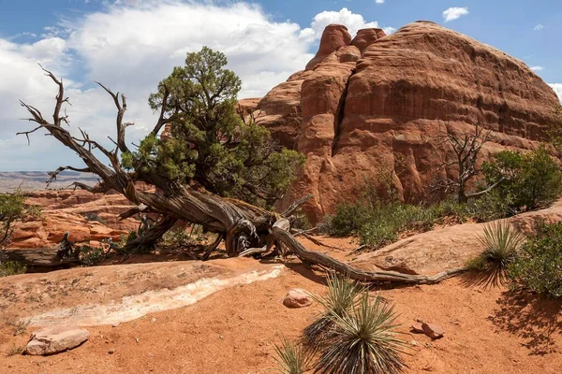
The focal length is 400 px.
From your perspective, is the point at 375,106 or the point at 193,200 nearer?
the point at 193,200

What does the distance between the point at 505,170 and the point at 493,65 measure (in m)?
15.1

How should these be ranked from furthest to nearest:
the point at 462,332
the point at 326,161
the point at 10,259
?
the point at 326,161
the point at 10,259
the point at 462,332

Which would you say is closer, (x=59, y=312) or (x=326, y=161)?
(x=59, y=312)

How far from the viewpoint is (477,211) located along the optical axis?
12508 mm

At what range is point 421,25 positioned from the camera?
2800cm

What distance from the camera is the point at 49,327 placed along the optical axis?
5930 mm

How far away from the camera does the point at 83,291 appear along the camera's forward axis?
690 cm

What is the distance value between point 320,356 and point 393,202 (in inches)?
619

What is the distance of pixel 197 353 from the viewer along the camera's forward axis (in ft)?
17.7

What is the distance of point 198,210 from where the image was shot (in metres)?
11.0

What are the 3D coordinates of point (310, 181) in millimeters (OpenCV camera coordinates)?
(1671, -292, 22859)

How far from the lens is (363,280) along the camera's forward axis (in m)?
7.55

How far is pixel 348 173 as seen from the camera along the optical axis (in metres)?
23.2

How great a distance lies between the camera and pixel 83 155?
1098 cm

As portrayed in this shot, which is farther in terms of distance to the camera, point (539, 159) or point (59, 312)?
point (539, 159)

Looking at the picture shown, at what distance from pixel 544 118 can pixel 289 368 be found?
3286 cm

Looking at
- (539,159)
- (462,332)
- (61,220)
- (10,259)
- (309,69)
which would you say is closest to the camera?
(462,332)

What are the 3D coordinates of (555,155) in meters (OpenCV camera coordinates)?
(19.36, -2.21, 28.42)

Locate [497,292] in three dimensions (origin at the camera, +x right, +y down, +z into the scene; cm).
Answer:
(351, 171, 654)

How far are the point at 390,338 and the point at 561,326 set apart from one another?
7.85 ft

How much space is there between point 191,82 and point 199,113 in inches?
36.4

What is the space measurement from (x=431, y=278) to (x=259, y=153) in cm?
726
